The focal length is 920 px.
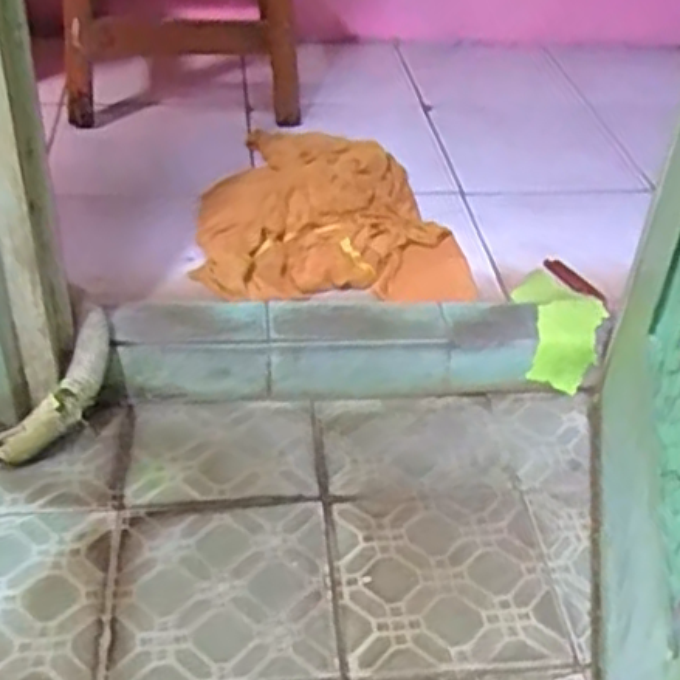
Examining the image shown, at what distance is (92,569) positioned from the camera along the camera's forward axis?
86.7 cm

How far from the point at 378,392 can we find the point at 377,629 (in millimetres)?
314

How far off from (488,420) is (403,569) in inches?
9.44

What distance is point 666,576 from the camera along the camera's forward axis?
0.620 meters

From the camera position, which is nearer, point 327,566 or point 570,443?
point 327,566

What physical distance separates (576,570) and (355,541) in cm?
21.3

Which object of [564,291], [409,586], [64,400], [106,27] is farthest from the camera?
[106,27]

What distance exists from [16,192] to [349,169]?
1.987ft

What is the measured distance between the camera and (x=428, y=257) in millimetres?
1222

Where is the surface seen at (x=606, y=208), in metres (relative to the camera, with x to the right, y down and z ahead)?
(0.398, -0.196, 1.373)

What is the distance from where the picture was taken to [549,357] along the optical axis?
107.9 cm

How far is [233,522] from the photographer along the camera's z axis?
0.913 metres

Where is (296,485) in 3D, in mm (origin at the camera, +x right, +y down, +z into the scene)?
(-44, 151, 955)

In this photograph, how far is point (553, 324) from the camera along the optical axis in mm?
1098

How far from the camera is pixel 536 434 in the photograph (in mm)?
1028

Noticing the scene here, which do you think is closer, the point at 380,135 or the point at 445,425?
the point at 445,425

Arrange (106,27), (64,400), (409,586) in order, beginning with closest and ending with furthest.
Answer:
(409,586)
(64,400)
(106,27)

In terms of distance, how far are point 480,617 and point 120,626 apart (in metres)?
0.322

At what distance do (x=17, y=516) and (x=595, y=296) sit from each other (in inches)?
28.68

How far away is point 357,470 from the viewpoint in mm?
970

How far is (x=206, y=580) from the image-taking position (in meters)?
0.859

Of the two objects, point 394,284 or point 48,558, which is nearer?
point 48,558

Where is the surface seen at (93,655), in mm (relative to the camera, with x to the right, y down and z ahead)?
(-210, 270, 791)
